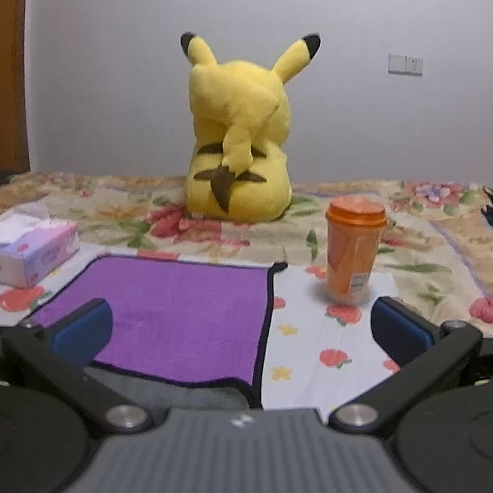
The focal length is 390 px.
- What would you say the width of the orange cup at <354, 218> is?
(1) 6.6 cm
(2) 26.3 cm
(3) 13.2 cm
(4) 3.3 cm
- 1
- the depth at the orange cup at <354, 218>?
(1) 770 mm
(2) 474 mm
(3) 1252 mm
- 2
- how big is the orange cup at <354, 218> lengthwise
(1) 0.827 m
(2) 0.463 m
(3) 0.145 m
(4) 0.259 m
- 3
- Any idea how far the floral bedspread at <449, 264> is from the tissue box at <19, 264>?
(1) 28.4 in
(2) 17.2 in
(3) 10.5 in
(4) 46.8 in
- 1
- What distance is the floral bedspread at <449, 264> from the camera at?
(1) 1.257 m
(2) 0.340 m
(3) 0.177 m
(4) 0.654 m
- 4
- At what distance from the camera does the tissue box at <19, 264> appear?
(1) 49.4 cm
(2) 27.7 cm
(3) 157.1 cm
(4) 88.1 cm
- 1
